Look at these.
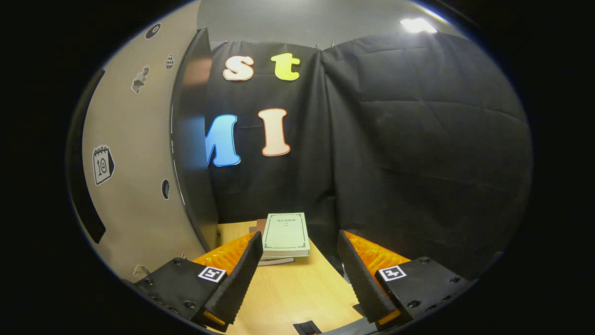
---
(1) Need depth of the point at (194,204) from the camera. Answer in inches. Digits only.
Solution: 15.0
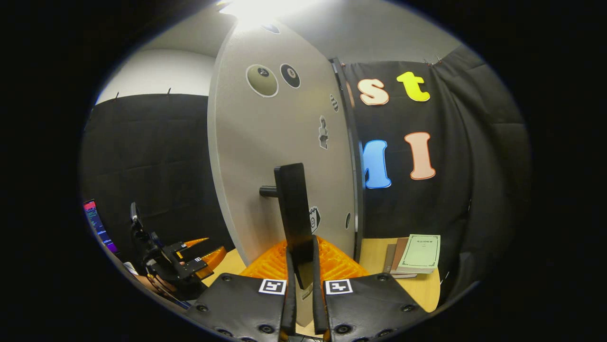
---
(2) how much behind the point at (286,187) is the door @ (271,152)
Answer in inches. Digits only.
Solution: 1.0
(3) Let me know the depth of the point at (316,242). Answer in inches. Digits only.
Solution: 4.9
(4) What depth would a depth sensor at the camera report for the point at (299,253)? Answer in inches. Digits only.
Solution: 4.3
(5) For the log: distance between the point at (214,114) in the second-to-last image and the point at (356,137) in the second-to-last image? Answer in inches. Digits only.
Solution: 31.6
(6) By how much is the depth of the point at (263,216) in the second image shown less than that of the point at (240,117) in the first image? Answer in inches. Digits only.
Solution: 26.1
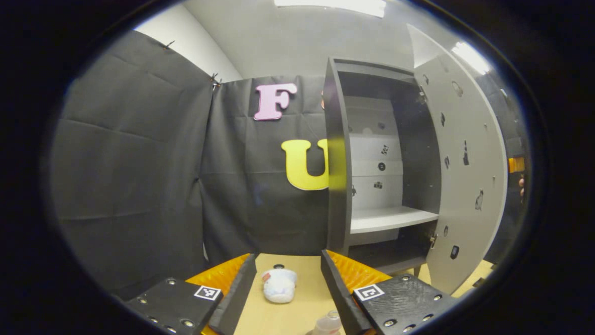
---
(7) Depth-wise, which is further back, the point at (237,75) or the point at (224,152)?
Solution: point at (237,75)
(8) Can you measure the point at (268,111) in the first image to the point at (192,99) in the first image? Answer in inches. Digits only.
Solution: 19.6
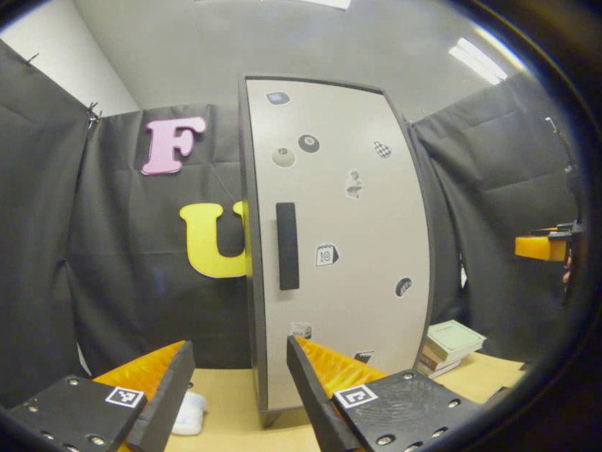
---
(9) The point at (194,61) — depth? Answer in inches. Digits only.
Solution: 62.9
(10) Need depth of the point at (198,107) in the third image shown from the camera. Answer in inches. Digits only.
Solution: 34.9
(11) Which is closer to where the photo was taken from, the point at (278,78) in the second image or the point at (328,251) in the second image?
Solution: point at (328,251) in the second image
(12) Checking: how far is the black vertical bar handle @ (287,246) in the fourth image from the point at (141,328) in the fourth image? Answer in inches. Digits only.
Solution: 32.4
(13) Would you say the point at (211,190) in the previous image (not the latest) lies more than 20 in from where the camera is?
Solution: yes
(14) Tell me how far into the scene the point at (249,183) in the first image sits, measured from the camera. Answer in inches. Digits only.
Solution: 33.6
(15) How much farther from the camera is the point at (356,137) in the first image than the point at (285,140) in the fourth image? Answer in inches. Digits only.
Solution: 16.2
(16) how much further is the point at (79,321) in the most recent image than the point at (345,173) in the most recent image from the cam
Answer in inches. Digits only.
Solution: 5.6
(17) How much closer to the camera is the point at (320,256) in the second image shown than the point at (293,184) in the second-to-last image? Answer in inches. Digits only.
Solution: 31.8
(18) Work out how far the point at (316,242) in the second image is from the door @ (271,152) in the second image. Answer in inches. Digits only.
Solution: 4.0
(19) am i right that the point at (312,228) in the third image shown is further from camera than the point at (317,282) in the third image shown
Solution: yes
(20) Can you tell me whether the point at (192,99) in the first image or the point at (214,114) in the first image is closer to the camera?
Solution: point at (192,99) in the first image
